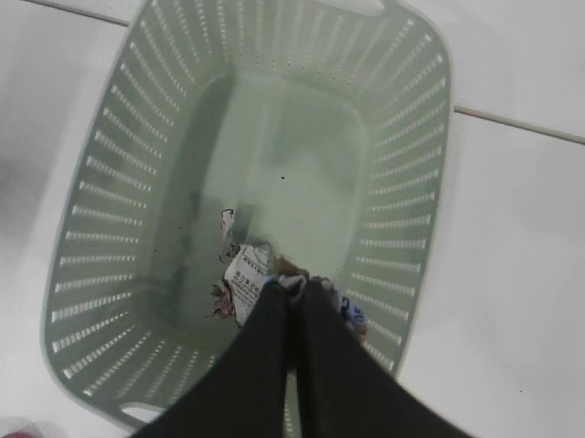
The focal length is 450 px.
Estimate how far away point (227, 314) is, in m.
0.253
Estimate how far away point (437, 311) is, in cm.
29.0
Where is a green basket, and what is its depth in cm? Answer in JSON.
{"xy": [120, 202], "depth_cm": 23.8}
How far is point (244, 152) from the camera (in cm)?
29.1
